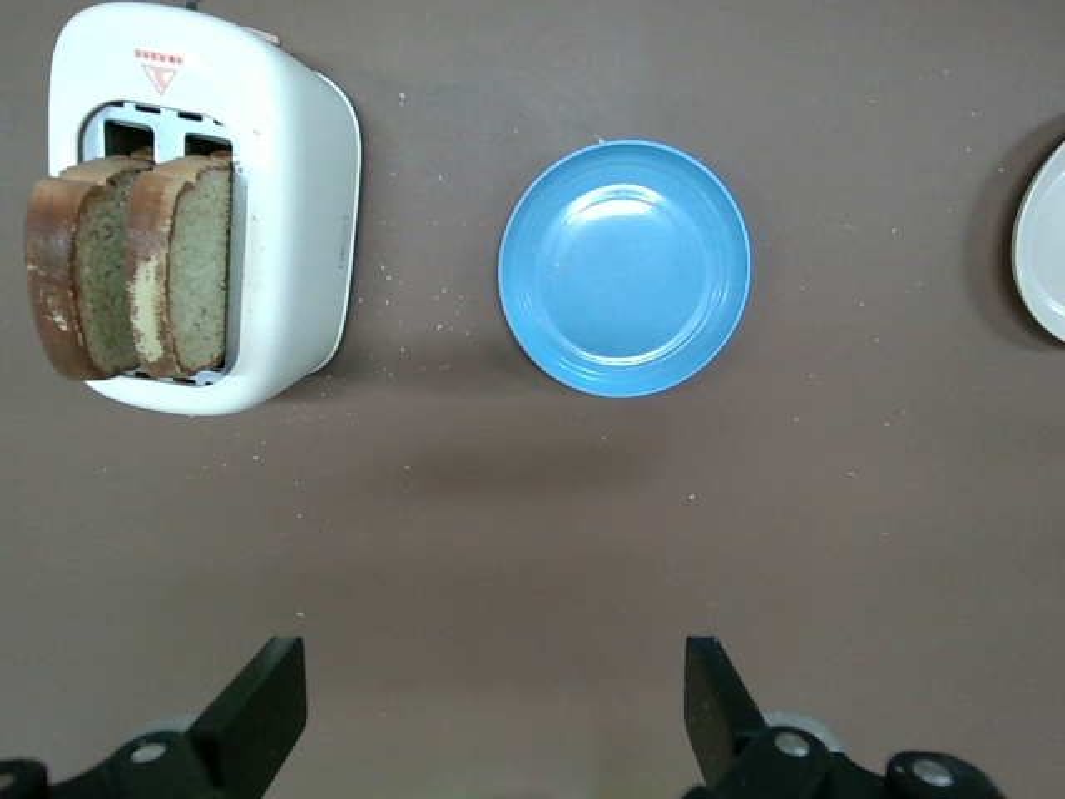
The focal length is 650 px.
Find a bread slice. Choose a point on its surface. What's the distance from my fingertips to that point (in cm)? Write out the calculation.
Where the fingertips would meet: pixel (497, 650), depth ≈ 16.4 cm
Bread slice: pixel (75, 215), depth ≈ 28.5 cm
Forward = object depth − fingertip depth = 28.5 − 16.4 = 12.1 cm
Right of the fingertips ≈ -19.6 cm
Down from the fingertips ≈ -14.8 cm
Total distance = √(forward² + right² + down²) = √(12.1² + (-19.6)² + (-14.8)²) = 27.4 cm
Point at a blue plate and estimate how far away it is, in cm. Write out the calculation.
Pixel: (626, 248)
Edges: (624, 142), (624, 395)
Size in pixels = 395 − 142 = 253 px
Real size ≈ 19.7 cm
Depth = focal length × real size / size in pixels = 650 × 19.7 / 253 = 50.6 cm
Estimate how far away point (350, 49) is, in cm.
47.8
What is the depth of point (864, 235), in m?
0.528
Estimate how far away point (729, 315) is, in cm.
51.9
